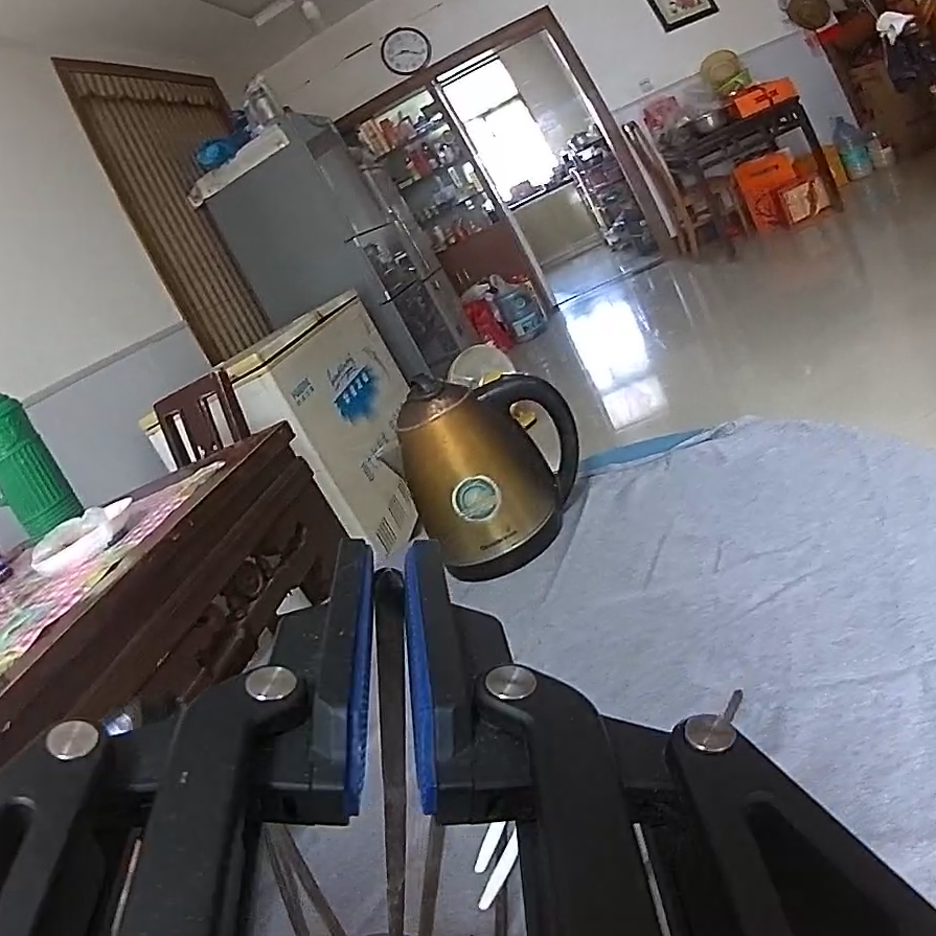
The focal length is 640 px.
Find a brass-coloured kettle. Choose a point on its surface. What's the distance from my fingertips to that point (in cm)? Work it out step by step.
Where the fingertips would meet: at (384, 565), depth ≈ 12.9 cm
Brass-coloured kettle: at (487, 493), depth ≈ 67.9 cm
Ahead = object depth - fingertip depth = 67.9 - 12.9 = 55.0 cm
Right of the fingertips ≈ 11.6 cm
Down from the fingertips ≈ 7.6 cm
Straight-line distance = √(ahead² + right² + down²) = √(55.0² + 11.6² + 7.6²) = 56.7 cm
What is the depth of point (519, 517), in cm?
68.4
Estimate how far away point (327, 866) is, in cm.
39.6
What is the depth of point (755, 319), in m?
2.46
